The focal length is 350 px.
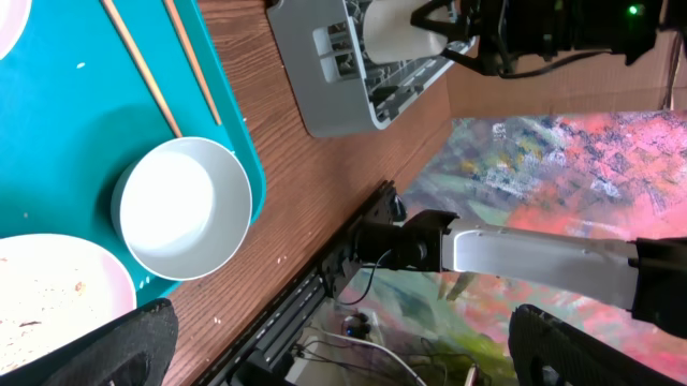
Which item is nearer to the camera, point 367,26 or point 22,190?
point 22,190

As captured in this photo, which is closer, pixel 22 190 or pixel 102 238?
pixel 22 190

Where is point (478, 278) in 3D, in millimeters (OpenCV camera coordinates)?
(475, 299, 1237)

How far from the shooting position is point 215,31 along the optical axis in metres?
0.353

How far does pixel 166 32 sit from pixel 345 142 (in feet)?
0.967

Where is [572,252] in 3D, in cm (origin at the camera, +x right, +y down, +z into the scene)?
(23.8, 6.1, 36.1)

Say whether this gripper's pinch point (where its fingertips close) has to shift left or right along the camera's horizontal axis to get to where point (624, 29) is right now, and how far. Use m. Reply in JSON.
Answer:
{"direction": "right", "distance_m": 0.237}

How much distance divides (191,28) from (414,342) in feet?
4.940

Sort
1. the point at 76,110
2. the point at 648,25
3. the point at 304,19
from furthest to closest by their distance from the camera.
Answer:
the point at 304,19
the point at 648,25
the point at 76,110

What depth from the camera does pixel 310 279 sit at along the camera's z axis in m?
0.472

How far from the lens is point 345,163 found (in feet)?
1.815

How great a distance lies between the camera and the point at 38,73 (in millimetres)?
241

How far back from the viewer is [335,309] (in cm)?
167.1

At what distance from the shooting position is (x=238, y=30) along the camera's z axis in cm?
37.6

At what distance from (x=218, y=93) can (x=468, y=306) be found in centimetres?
123.9

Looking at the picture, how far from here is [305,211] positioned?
482 mm

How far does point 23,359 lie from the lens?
0.754 feet

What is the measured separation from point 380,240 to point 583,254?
23.3 cm

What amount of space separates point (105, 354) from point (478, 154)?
109.0 centimetres

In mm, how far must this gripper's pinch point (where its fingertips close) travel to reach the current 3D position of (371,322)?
1606

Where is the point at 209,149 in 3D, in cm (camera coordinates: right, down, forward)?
(-11.9, -4.0, 30.7)

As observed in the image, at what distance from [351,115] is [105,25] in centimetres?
25.4

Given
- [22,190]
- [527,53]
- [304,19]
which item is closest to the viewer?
[22,190]

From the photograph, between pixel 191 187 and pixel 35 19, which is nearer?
pixel 35 19

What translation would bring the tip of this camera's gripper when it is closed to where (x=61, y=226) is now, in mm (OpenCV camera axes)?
(-209, -10, 161)

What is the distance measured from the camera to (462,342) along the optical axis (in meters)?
1.388

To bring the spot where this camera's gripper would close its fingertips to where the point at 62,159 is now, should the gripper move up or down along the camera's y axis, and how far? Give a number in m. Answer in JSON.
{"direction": "up", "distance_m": 0.060}
